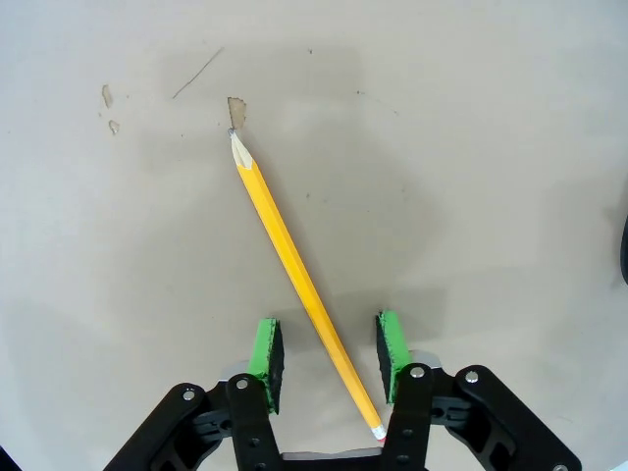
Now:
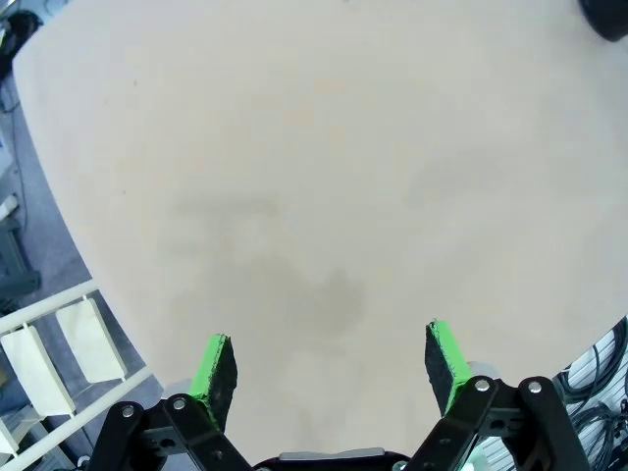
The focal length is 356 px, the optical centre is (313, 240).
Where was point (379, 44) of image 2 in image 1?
[134, 215]
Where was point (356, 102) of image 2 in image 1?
[88, 293]
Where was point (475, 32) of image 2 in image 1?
[343, 239]
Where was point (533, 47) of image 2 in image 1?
[465, 291]
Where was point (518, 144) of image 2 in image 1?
[330, 420]
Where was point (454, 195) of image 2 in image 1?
hidden
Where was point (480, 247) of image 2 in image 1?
out of view
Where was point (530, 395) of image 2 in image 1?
on the gripper
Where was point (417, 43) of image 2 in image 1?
[203, 233]
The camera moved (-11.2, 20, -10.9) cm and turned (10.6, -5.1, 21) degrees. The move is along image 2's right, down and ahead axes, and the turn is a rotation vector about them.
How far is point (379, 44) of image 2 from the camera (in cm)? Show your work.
Same point in image 1: (134, 215)
Lens distortion: too large to triangulate
Depth ~ 25.5 cm
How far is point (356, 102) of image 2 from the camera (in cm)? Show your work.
Same point in image 1: (88, 293)
Lens distortion: too large to triangulate
Depth ~ 26.3 cm
